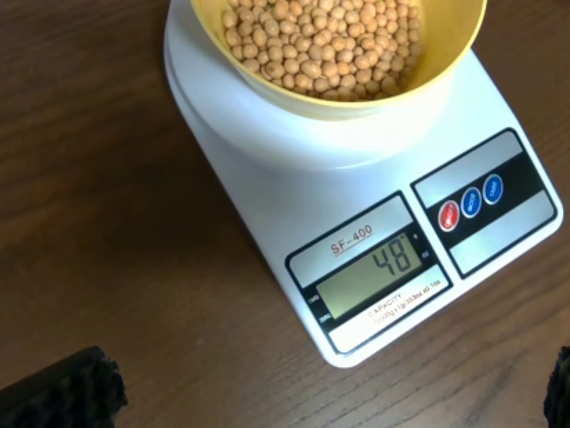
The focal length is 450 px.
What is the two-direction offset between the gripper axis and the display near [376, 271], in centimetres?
right 1.9, down 4.5
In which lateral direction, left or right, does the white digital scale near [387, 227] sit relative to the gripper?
right
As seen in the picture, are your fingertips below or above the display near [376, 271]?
below
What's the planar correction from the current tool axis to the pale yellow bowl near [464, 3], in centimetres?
right 5.3, up 7.3
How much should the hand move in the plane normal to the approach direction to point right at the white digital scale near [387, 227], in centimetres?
right 2.5, down 2.7
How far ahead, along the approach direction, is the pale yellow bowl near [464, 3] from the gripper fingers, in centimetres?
13.7
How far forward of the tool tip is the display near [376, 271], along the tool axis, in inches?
4.5
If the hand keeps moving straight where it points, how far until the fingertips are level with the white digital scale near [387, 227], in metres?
0.127
